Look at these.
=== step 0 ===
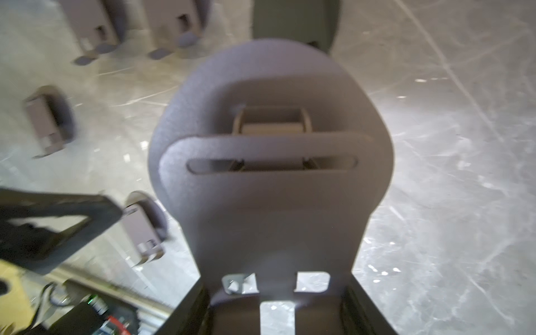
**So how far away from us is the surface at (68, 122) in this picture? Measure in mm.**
Approximately 291 mm

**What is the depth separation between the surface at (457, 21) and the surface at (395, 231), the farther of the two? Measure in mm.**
Approximately 51 mm

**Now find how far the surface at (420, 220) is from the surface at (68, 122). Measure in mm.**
Approximately 487 mm

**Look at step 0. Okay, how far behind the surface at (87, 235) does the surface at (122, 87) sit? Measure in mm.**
Approximately 135 mm

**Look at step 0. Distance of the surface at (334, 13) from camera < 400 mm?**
Yep

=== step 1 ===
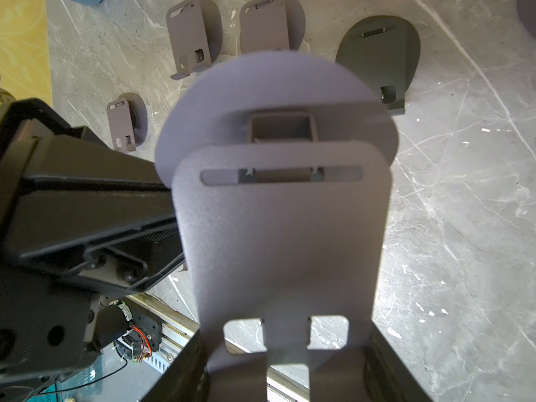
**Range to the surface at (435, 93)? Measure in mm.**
Approximately 213 mm

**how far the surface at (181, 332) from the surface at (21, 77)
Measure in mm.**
Approximately 591 mm

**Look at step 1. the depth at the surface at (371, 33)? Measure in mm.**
Approximately 218 mm

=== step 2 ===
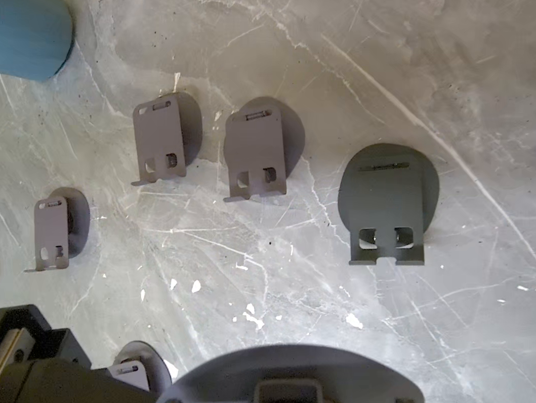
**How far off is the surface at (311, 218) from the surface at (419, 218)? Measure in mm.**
Approximately 96 mm

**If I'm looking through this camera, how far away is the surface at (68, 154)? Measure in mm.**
Approximately 449 mm

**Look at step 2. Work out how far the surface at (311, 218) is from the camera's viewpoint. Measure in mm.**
Approximately 321 mm

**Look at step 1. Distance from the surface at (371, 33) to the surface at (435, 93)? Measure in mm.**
Approximately 85 mm

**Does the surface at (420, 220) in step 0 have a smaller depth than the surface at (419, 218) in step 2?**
Yep

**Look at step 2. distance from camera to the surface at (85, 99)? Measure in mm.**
Approximately 446 mm

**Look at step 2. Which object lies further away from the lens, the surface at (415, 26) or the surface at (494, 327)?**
The surface at (415, 26)

